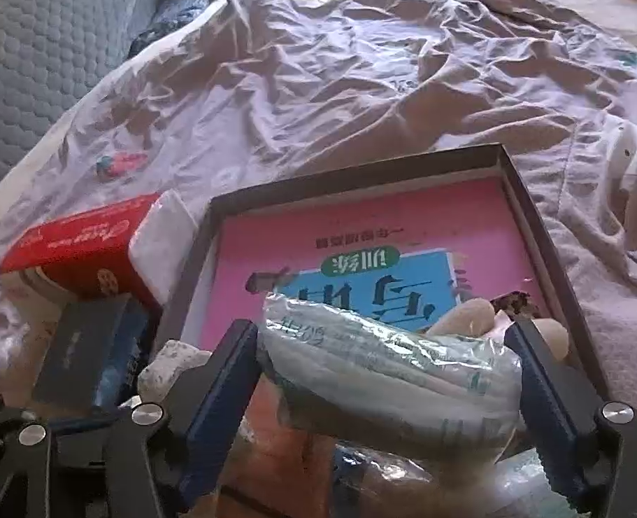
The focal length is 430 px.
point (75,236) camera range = 27.7 centimetres
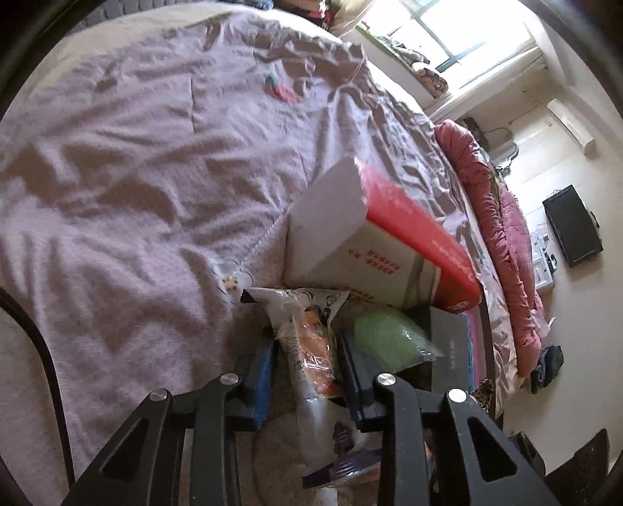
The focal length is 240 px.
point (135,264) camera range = 10.3 centimetres
